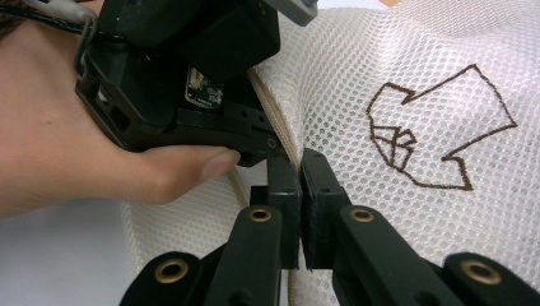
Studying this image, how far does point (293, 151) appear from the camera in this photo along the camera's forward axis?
0.124 m

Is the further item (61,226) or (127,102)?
(61,226)

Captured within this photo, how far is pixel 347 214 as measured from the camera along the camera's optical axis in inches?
3.50

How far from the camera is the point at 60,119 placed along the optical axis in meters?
0.080

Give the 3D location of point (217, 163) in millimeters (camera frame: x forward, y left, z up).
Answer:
(93, 17, -4)

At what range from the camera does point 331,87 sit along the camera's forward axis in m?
0.167

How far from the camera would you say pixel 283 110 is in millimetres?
127

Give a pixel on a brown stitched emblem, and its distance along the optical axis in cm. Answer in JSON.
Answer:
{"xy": [440, 134], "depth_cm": 16.1}

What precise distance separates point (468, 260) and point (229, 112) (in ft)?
0.267

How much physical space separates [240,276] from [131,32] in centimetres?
6.2

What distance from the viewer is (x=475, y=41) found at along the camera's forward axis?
0.179 meters

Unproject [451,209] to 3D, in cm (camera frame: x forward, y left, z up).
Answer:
(14.9, -9.9, -3.1)

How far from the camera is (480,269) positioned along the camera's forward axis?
71 millimetres

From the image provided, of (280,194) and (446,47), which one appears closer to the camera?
(280,194)

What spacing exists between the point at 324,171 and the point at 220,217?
8.5 centimetres

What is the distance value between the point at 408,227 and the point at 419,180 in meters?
0.028

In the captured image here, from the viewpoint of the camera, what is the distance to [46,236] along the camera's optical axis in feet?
0.543

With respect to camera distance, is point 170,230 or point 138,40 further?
point 170,230
